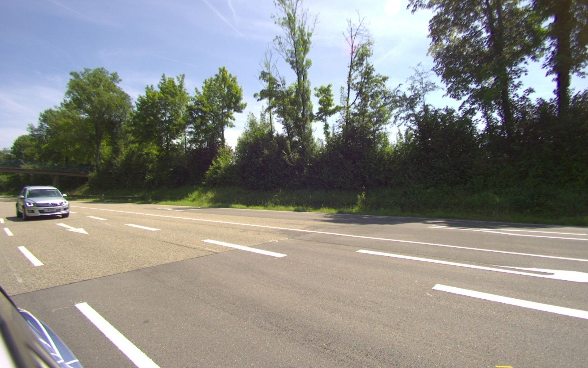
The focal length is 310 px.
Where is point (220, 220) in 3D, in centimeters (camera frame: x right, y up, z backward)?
(-302, -163, -1343)

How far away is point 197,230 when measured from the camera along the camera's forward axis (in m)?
10.4

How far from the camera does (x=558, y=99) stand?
1631cm

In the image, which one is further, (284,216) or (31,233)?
(284,216)

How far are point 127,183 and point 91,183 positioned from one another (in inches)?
523

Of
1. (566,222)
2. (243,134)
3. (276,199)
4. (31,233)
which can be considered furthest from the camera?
(243,134)

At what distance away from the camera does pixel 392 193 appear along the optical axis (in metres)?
19.1

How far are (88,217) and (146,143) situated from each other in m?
25.0

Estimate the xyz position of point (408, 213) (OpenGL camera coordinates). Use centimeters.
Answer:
(680, -168, -1741)

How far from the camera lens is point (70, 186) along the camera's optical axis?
206ft

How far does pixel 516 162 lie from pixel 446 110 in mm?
5051

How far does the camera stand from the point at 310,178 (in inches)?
954

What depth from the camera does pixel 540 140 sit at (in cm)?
1529

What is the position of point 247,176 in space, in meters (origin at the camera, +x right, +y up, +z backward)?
(-3.97, 0.63, -28.74)

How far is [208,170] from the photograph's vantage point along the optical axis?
35293 mm

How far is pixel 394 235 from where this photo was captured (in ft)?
28.4

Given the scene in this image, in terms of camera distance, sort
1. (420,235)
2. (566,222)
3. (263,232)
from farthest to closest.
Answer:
1. (566,222)
2. (263,232)
3. (420,235)

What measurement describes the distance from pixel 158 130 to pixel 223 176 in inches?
410

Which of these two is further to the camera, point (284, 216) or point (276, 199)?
point (276, 199)

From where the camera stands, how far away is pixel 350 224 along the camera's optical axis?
11.4 m

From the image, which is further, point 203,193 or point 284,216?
point 203,193

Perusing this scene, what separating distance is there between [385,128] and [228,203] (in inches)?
588

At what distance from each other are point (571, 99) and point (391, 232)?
47.8 feet
